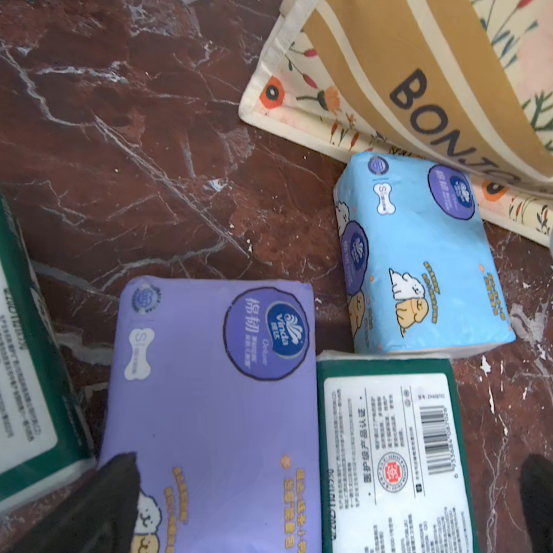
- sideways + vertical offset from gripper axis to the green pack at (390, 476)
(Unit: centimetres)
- 2.9 centimetres to the right and 8.8 centimetres down
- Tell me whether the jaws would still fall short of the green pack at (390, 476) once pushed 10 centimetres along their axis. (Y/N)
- N
